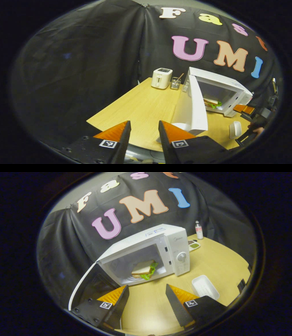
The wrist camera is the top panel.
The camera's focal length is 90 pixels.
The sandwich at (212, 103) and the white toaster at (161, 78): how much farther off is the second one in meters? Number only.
0.250
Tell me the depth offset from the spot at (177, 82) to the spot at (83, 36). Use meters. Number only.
-0.375
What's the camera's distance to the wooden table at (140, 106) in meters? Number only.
0.489
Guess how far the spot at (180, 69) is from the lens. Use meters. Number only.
0.809
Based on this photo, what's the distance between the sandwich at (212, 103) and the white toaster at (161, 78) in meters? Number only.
0.401
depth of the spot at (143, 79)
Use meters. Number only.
0.969
